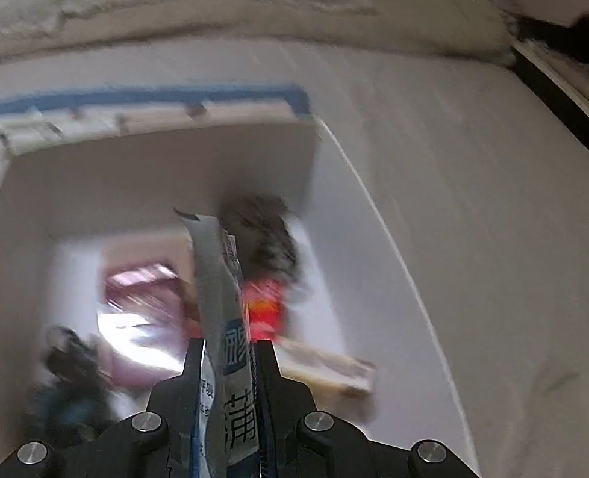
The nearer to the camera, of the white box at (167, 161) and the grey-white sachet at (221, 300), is the grey-white sachet.
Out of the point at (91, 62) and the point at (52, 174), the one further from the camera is the point at (91, 62).
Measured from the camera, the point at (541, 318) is 380 mm away.
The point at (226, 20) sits 637 mm from the camera.
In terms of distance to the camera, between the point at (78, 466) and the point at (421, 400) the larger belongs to the point at (421, 400).
